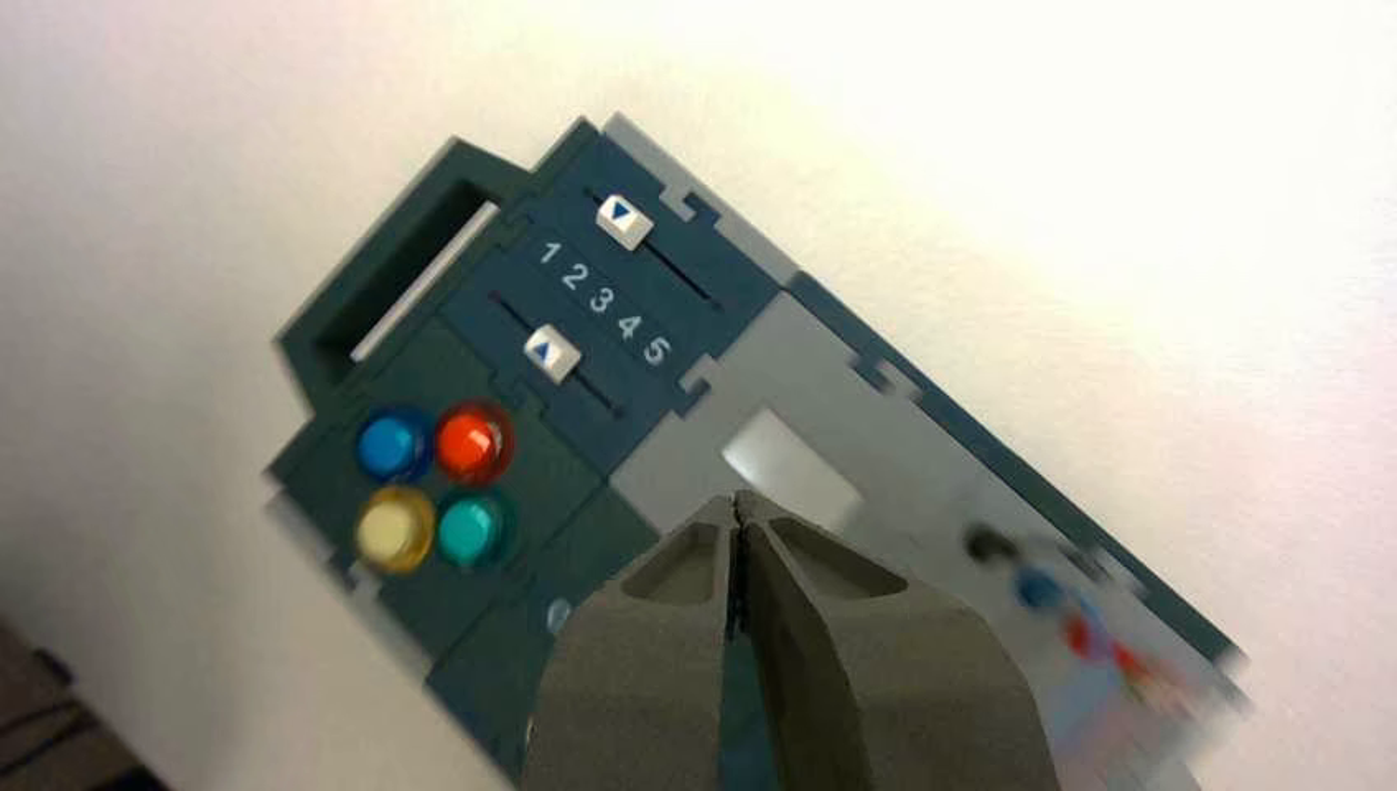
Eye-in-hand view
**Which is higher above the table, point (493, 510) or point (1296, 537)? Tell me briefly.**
The one that's higher is point (493, 510).

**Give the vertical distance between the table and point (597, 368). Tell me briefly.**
Relative to the table, the height of point (597, 368) is 8.7 cm.

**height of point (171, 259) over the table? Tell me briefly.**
Measured up from the table, point (171, 259) is at 0.0 cm.

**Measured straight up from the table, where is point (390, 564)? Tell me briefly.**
Relative to the table, the height of point (390, 564) is 8.9 cm.

